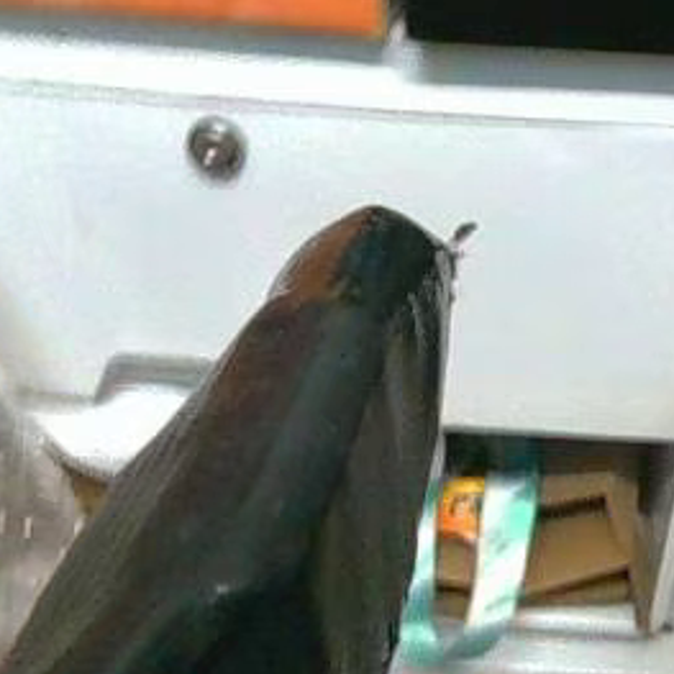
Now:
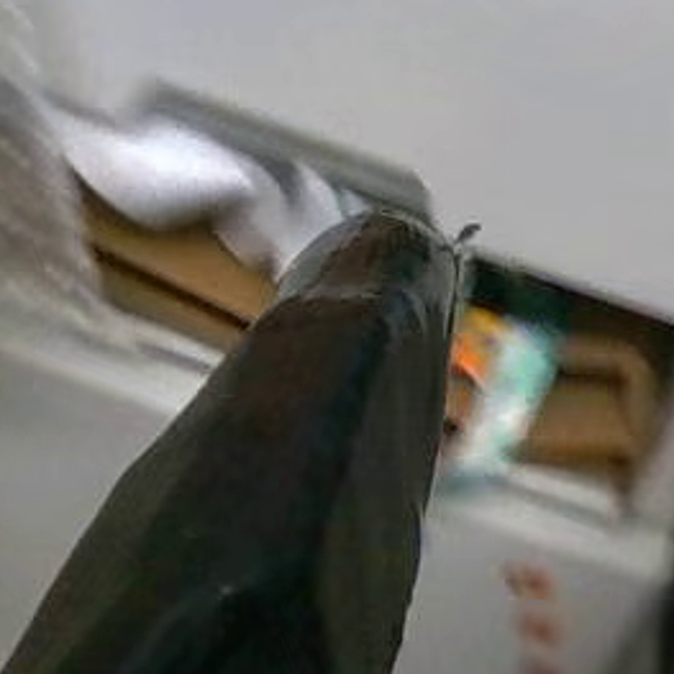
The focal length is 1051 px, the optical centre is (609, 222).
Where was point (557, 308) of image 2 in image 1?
[532, 457]
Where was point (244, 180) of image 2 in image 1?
hidden
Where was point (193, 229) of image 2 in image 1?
hidden
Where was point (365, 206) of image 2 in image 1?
hidden
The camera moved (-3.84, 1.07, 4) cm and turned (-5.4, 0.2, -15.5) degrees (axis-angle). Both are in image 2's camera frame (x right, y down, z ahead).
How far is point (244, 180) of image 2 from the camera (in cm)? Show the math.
Match in image 1: hidden, so can't triangulate
Depth ~ 41.5 cm
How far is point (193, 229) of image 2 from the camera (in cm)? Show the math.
Match in image 1: hidden, so can't triangulate
Depth ~ 44.2 cm
